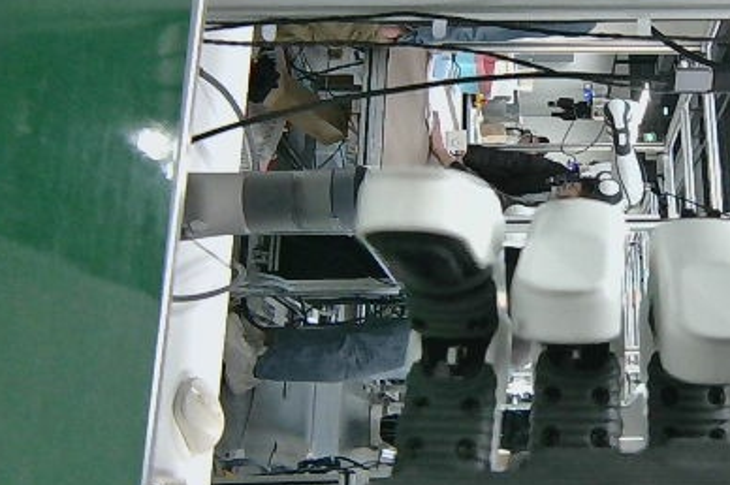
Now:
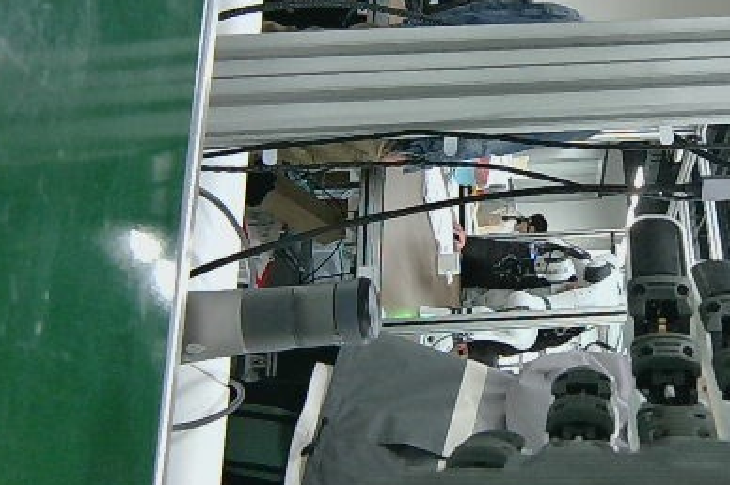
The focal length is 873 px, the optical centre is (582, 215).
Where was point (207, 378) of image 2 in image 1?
[210, 257]
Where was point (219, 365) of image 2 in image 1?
[221, 244]
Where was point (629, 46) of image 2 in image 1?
out of view
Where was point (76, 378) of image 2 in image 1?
[101, 194]
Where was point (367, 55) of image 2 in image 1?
out of view
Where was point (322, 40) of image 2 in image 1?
out of view
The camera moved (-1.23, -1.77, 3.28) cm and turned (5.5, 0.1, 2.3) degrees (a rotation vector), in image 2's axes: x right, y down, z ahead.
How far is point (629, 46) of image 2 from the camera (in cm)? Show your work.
Same point in image 1: out of view, so can't triangulate
Estimated depth ~ 51.0 cm
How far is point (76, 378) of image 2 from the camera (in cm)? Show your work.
Same point in image 1: (101, 194)
Lens distortion: small
Corrected for the turn = (101, 194) rotated by (-5.5, -0.1, -2.3) degrees = (99, 297)
Disparity in y = 297 - 378 = -81 px
Pixels from centre = 297 - 215 = 82 px
Depth = (focal length * move down - pixels from centre * move ahead) / disparity = (873 * (-1.77) - 82 * 3.28) / (-81) = (-1545.21 - 268.96) / (-81) = -1814.17 / (-81) = 22.4 cm
